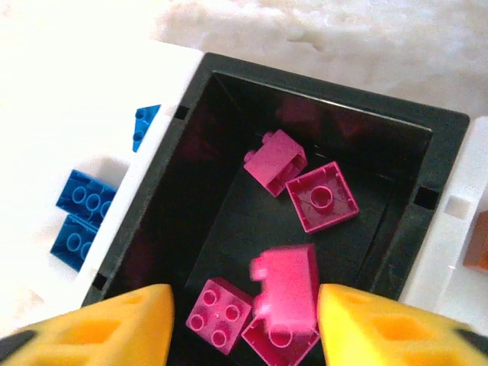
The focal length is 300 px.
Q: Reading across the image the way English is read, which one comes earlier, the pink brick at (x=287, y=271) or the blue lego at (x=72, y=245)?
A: the blue lego
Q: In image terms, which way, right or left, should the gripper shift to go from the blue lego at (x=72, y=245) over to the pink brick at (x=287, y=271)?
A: right
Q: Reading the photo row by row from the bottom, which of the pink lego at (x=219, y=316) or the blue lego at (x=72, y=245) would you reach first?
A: the pink lego
